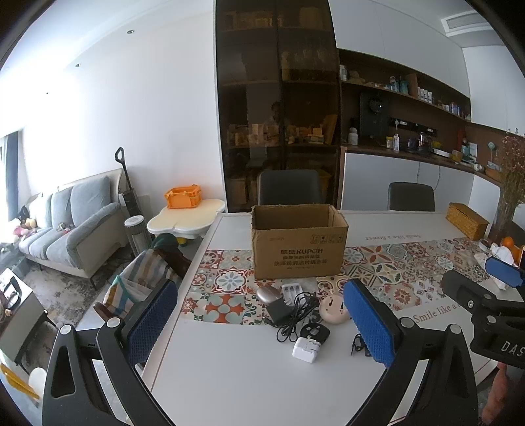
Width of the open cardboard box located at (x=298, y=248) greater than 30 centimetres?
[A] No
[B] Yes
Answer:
[A] No
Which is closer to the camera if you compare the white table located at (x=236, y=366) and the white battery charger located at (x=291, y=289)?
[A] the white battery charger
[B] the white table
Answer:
[B] the white table
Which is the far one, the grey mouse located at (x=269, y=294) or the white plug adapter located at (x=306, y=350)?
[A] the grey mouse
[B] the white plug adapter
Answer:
[A] the grey mouse
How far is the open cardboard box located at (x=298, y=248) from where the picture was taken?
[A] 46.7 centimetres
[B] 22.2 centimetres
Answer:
[A] 46.7 centimetres
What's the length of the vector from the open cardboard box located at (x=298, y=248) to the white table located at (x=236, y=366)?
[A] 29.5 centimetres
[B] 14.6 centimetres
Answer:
[A] 29.5 centimetres
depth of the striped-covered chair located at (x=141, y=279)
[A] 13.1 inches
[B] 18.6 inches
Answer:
[B] 18.6 inches
